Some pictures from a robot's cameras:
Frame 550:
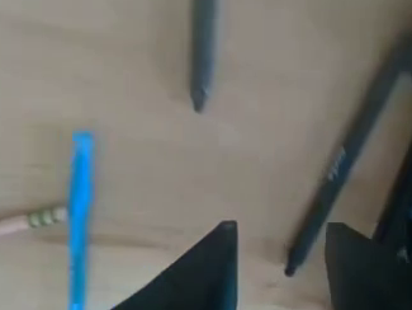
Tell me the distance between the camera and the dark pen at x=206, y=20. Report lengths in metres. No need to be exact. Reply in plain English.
The camera is 0.18 m from the dark pen at x=206, y=20.

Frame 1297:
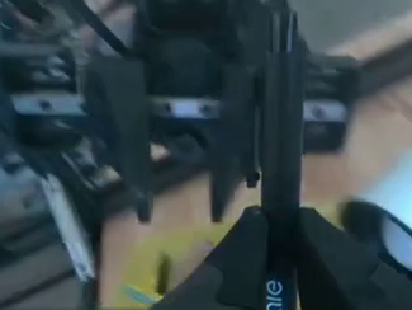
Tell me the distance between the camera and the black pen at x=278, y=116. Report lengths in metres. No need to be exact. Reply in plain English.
The camera is 0.09 m from the black pen at x=278, y=116.

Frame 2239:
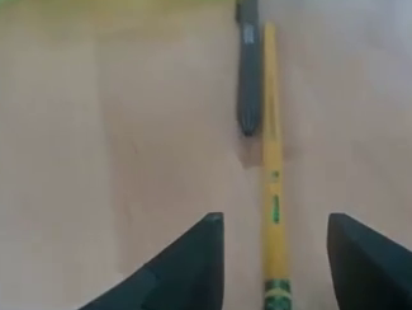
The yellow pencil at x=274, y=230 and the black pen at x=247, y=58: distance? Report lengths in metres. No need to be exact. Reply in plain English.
approx 0.10 m

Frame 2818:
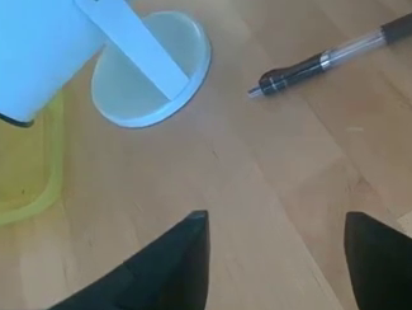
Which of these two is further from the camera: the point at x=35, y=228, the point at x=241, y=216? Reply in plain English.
The point at x=35, y=228 sits farther back.

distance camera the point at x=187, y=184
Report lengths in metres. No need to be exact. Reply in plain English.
Looks like 0.27 m.

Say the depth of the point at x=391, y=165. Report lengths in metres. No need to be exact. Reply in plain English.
The point at x=391, y=165 sits about 0.22 m away.

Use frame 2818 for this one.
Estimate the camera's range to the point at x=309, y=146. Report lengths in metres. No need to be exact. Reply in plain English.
Around 0.25 m.

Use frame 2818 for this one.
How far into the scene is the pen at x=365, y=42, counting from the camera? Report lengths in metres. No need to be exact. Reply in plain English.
That's 0.25 m.

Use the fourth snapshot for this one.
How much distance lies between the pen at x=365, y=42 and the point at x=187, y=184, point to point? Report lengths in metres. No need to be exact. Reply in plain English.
Around 0.15 m, point to point.

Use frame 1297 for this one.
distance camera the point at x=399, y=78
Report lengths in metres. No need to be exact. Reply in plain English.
Depth: 0.61 m.

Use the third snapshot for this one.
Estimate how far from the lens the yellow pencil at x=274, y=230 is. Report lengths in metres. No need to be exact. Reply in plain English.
Roughly 0.13 m from the viewpoint.

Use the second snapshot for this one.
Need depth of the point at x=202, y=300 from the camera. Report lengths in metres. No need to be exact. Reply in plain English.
0.06 m or so.

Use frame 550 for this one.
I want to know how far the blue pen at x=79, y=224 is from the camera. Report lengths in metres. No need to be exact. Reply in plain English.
Approximately 0.22 m.

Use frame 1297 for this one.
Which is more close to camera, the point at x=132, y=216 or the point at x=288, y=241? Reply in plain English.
The point at x=288, y=241 is closer to the camera.

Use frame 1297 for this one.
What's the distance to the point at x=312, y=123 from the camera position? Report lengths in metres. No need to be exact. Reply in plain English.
Close to 0.23 m.

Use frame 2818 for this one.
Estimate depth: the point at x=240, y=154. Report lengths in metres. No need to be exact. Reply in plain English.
Its depth is about 0.26 m.

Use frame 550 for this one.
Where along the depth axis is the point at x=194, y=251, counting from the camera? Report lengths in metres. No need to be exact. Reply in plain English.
It's roughly 0.08 m from the lens.

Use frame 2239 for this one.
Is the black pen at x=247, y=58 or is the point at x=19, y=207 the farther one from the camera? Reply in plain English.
My answer is the black pen at x=247, y=58.

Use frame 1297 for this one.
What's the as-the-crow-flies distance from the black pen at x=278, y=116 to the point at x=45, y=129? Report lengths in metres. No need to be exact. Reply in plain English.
0.17 m

